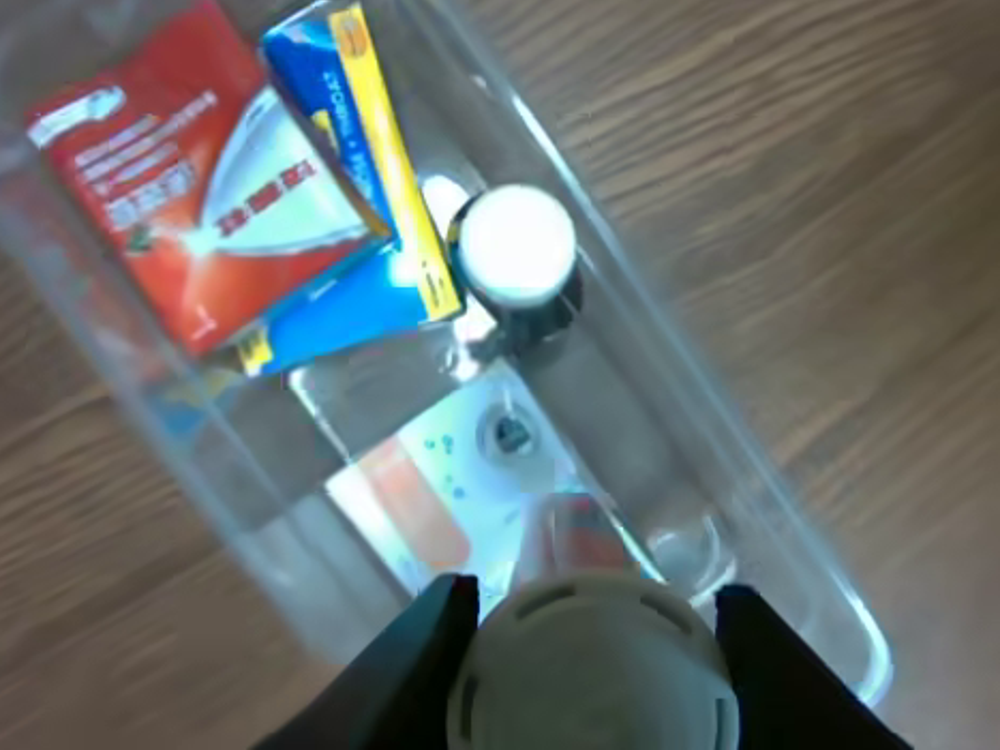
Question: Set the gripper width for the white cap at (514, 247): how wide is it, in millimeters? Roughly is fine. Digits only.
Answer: 29

